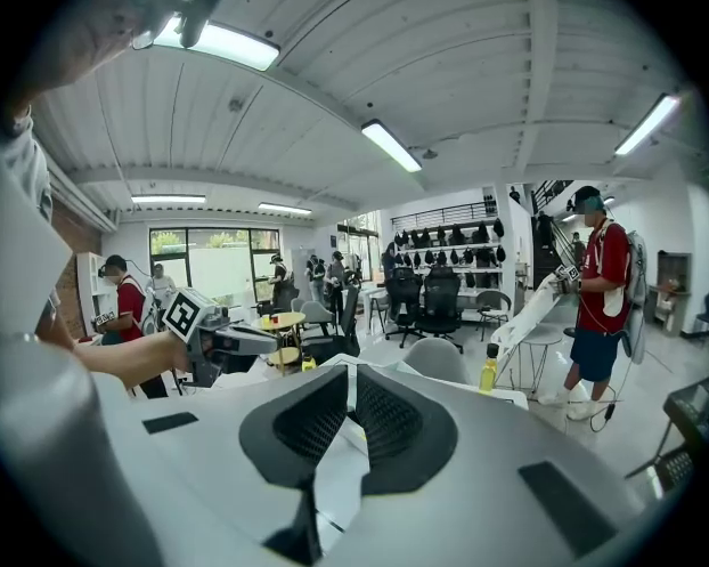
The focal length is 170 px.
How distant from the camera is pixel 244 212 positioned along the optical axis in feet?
12.711

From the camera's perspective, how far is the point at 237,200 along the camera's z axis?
3130 mm

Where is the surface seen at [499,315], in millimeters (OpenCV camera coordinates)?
(2049, 453, 2003)

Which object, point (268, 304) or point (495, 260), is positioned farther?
point (495, 260)

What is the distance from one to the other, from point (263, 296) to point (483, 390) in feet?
16.883

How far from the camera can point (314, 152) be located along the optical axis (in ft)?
6.759

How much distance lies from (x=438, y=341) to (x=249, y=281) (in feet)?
15.803

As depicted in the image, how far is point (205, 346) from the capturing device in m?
0.204

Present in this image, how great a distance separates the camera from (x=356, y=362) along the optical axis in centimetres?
77.2

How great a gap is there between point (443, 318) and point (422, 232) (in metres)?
1.746

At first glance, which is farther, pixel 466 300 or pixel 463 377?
pixel 466 300

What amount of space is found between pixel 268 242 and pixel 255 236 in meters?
0.409

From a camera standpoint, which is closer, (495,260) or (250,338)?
(250,338)

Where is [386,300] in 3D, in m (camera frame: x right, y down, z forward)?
(0.559, 0.295, 2.928)

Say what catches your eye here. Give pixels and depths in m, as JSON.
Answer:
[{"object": "far-corner bottle", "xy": [488, 371], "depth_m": 0.380}]

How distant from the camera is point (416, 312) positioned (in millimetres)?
2245

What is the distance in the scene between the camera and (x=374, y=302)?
3.240m

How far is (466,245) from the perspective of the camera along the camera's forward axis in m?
2.604
